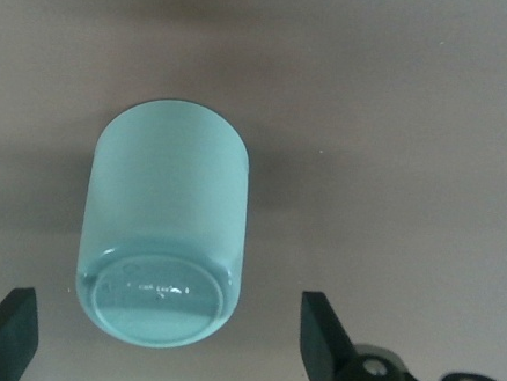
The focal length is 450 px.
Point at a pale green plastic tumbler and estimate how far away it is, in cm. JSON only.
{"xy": [160, 258], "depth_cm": 13.9}
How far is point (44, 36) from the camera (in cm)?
19.1
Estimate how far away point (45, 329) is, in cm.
28.3
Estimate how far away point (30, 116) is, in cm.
21.0
